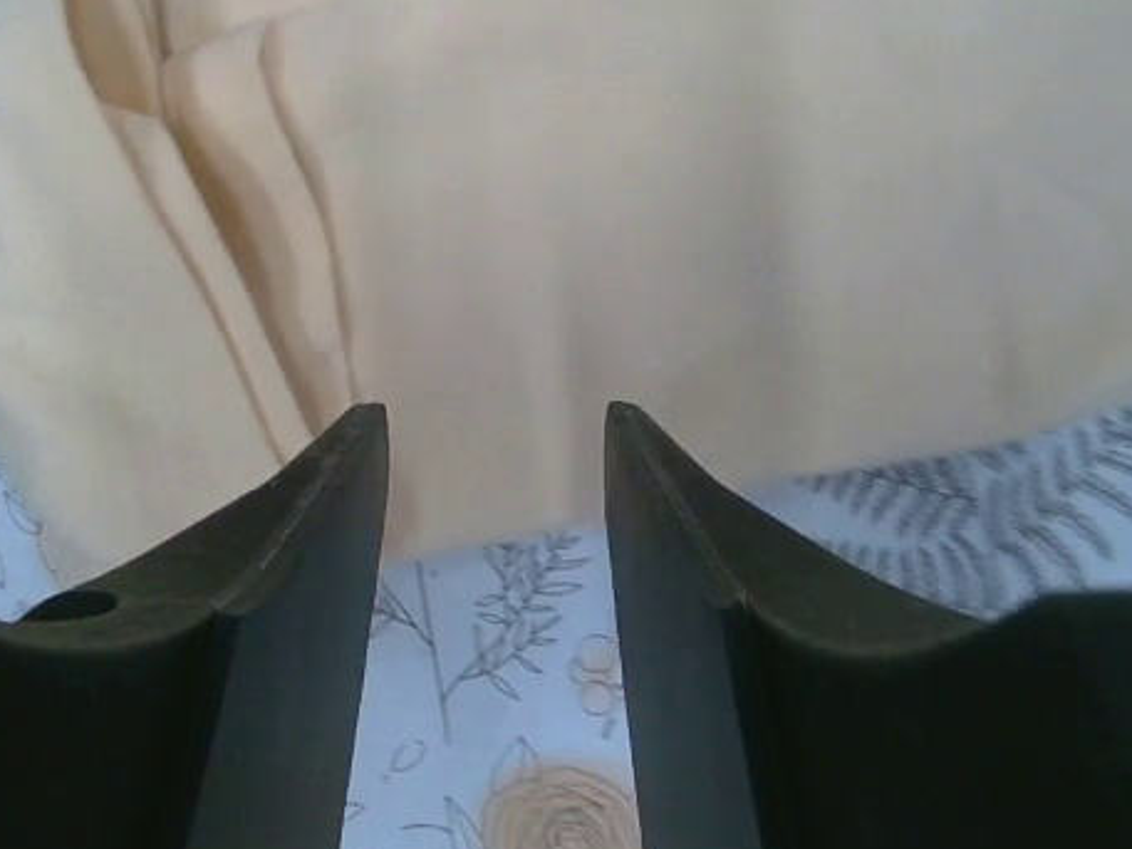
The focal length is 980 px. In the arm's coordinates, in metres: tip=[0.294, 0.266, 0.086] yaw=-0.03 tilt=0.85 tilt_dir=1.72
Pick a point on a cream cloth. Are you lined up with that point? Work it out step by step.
Cream cloth: at (791, 75)
Where the gripper would land if lowered straight down: (559, 376)
Gap right in the picture ≈ 0.049 m
Gap up in the picture ≈ 0.065 m
Picture right, in the arm's axes = (cos(yaw), sin(yaw)) = (cos(-0.03), sin(-0.03)) = (1.000, -0.030)
Picture up, in the arm's axes = (-sin(yaw), cos(yaw)) = (0.030, 1.000)
Move = gap right × picture right + gap up × picture up = 0.049 × (1.000, -0.030) + 0.065 × (0.030, 1.000) = (0.051, 0.064) m
Goal = tip + move = (0.294, 0.266) + (0.051, 0.064) = (0.345, 0.330) m
Distance to move = √(0.051² + 0.064²) = 0.082 m
Lined up (within 0.02 m)? 0.082 ≥ 0.02, so no
